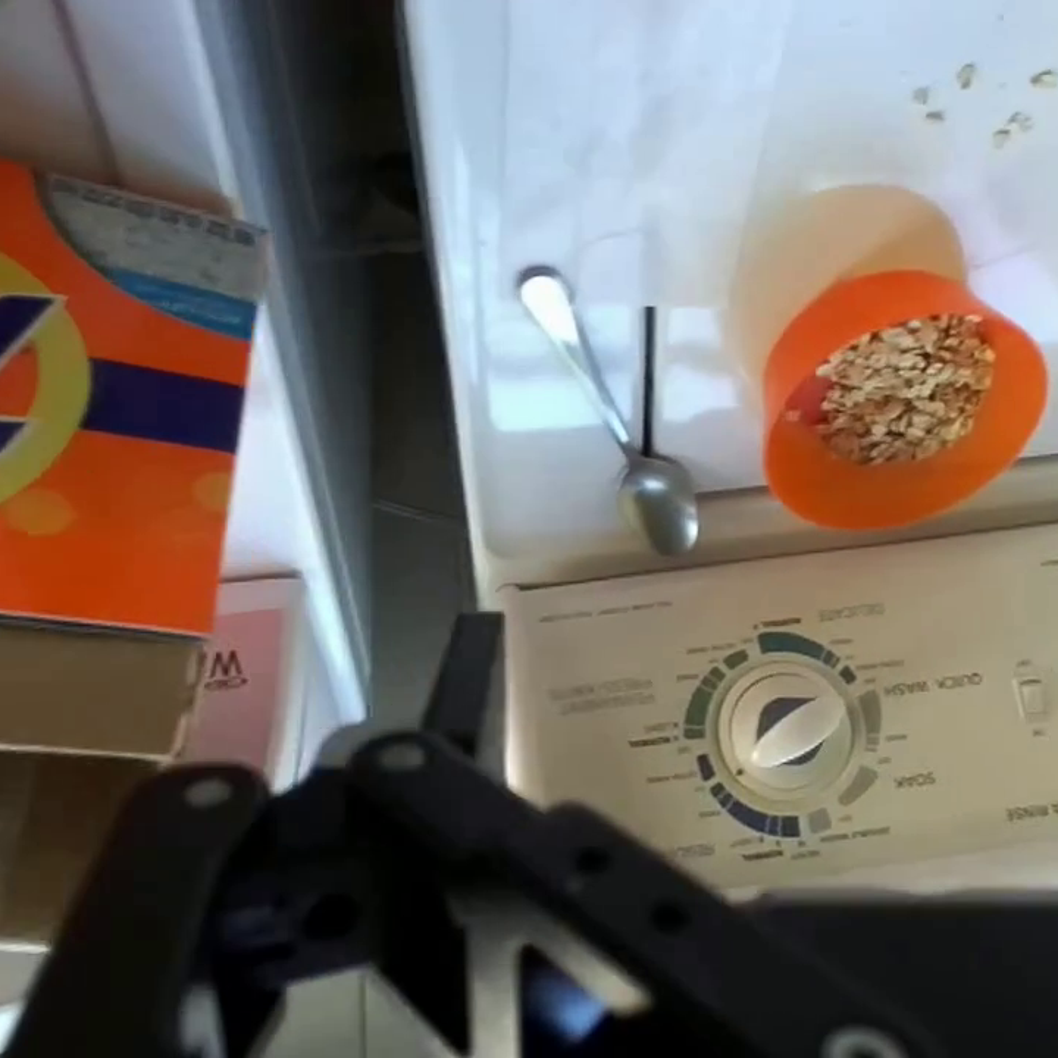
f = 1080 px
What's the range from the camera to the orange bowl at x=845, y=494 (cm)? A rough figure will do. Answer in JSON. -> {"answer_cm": 49}
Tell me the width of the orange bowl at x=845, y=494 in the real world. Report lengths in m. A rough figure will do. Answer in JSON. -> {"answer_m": 0.12}
